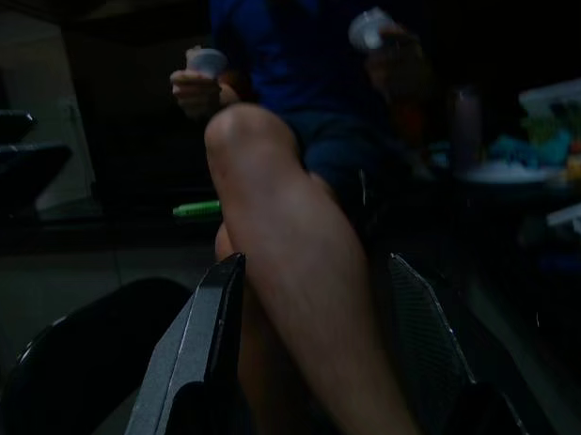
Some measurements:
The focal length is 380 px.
the spot at [261, 314] observed depth - 47.3 centimetres
the spot at [374, 44] observed depth - 56.5 centimetres
the spot at [287, 196] observed depth - 41.9 centimetres
the spot at [370, 318] observed depth - 38.9 centimetres
the spot at [342, 250] observed depth - 40.3 centimetres
